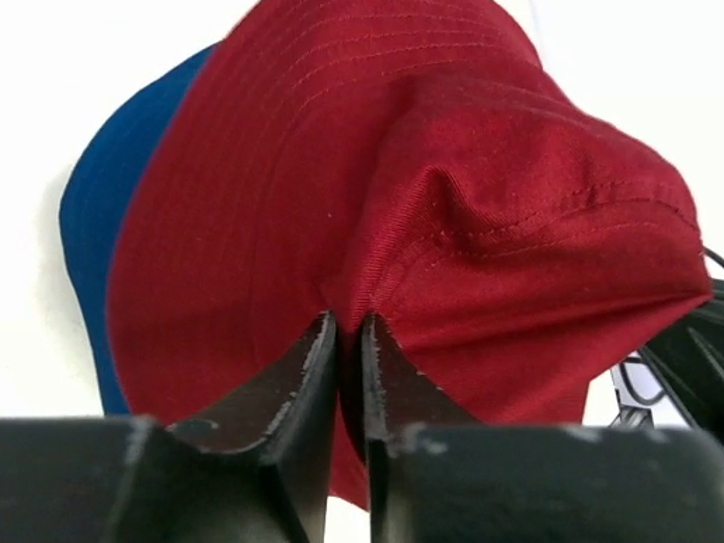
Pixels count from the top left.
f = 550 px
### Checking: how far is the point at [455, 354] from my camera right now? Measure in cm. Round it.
17

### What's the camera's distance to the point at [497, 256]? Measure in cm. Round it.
17

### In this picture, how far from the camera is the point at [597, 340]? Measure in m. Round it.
0.18

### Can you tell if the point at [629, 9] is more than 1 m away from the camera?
Nope.

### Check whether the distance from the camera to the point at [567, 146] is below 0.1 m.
Nope.

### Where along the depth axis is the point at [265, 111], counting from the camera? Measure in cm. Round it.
19

